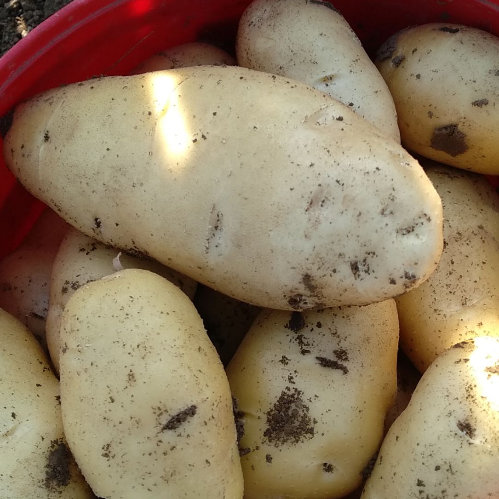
What's the minimum gripper opening that fits around the potato seen at (234, 184)? Use a full sentence. To fit around the potato seen at (234, 184), the fingers should spread 7.6 cm.
Okay, and how long is the potato seen at (234, 184)? Use a full sentence. Taking its longest dimension, the potato seen at (234, 184) measures about 15.5 cm.
